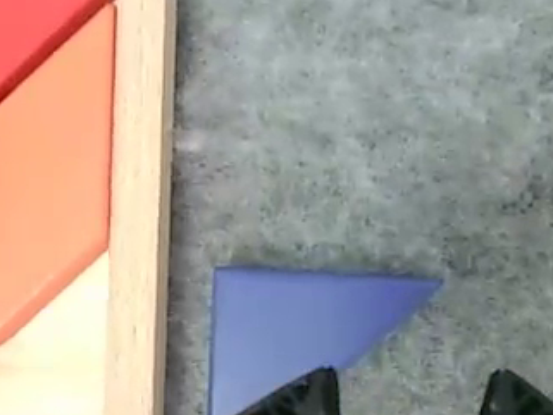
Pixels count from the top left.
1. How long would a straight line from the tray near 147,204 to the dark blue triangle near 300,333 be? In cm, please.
4.1
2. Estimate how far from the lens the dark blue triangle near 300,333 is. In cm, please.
16.3
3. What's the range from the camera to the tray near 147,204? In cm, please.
16.6
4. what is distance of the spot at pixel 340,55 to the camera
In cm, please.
17.0
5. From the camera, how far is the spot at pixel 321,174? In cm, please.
17.0
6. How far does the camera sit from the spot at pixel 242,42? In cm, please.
17.3
